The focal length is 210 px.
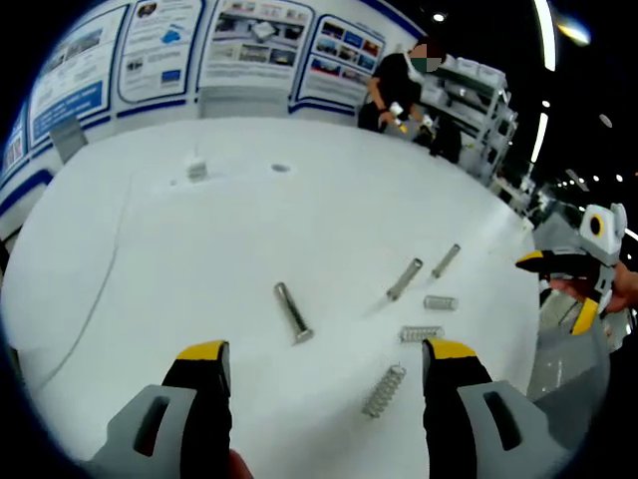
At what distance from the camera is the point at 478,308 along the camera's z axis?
0.25 m

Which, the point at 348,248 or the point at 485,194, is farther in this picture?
the point at 485,194

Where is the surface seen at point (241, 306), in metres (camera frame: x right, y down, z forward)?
(-0.074, 0.057, 0.177)

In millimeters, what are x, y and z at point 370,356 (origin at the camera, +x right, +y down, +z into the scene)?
(44, 103, 171)

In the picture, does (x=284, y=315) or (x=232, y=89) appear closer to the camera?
(x=284, y=315)

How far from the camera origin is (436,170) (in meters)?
0.90

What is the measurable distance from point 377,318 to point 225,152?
458 millimetres

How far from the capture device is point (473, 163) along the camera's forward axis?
69.86 inches

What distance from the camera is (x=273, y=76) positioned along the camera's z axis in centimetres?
150.5

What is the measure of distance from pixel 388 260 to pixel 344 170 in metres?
0.30

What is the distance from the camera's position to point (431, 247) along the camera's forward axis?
1.094ft

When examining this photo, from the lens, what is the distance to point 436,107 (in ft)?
5.68

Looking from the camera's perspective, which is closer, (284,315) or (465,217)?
(284,315)

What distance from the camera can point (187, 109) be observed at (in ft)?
4.25

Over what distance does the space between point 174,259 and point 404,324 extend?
0.847 feet

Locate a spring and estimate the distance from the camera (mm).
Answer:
(384, 390), 142 mm

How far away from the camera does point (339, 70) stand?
5.744ft

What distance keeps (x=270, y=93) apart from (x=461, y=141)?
2036mm
